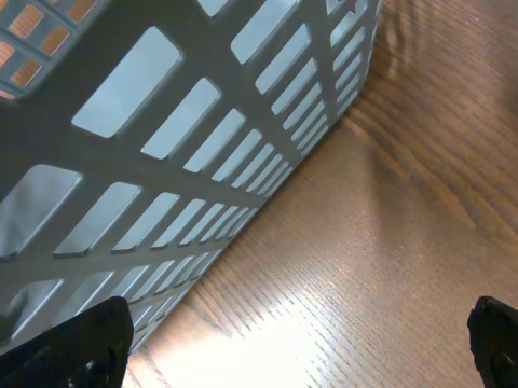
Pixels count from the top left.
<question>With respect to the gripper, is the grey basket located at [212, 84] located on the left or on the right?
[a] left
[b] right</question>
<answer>a</answer>
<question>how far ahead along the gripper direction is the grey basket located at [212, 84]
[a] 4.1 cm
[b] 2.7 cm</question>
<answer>b</answer>
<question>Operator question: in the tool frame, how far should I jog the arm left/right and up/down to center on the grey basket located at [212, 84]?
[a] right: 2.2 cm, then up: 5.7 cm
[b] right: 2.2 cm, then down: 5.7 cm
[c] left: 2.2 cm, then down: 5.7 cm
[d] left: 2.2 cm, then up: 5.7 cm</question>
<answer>d</answer>
